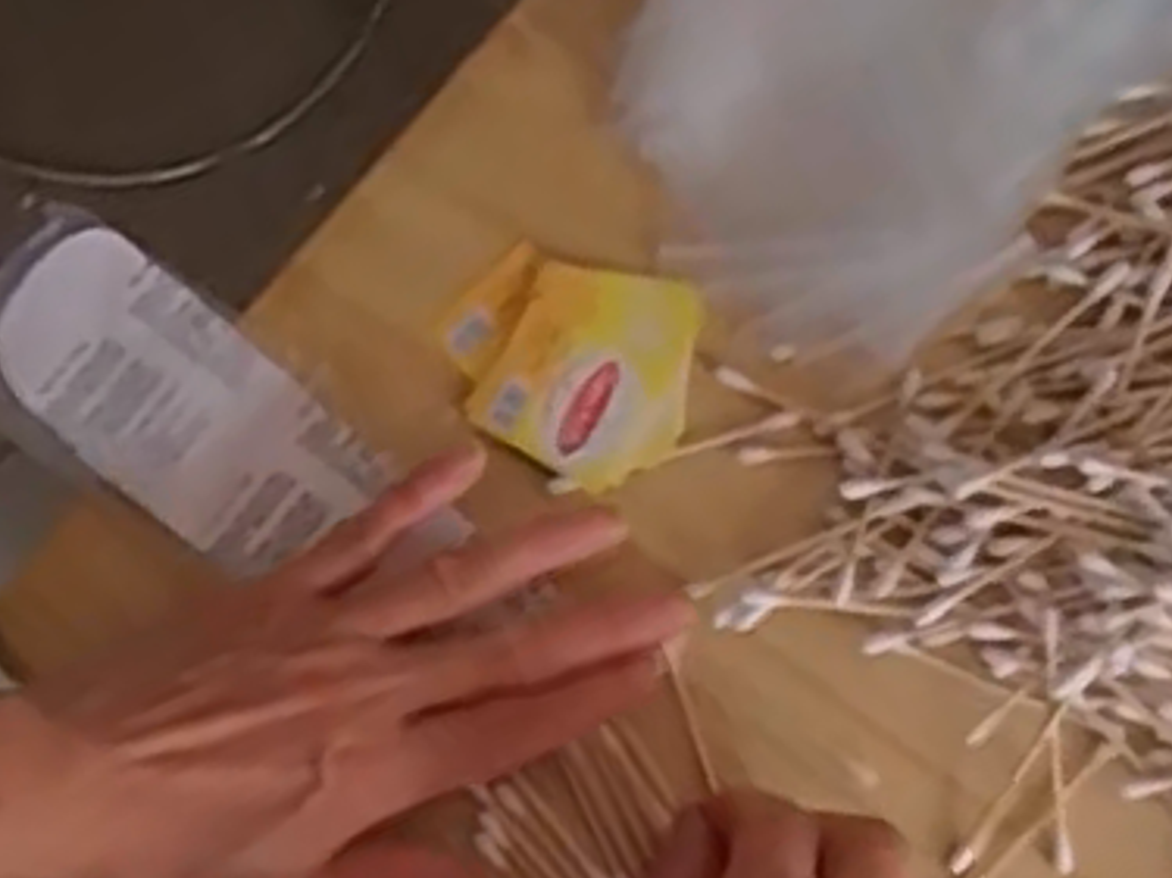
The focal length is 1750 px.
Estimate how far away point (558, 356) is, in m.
0.488
